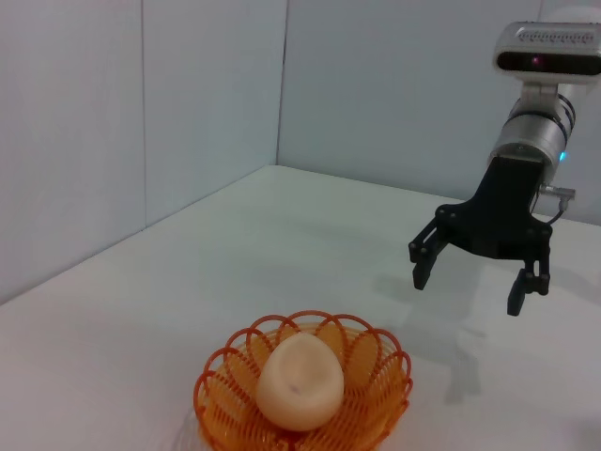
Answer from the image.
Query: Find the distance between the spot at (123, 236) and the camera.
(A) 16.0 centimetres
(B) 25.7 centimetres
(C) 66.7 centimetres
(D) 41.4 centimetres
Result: C
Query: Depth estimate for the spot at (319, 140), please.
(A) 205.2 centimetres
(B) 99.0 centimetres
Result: B
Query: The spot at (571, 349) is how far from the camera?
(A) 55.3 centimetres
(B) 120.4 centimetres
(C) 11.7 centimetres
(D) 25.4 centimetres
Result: A
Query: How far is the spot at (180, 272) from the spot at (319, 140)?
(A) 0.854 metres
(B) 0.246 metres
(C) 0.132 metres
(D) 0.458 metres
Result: D
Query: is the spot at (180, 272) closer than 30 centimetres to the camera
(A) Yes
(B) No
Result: B
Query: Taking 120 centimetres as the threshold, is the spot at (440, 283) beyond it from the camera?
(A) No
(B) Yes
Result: A
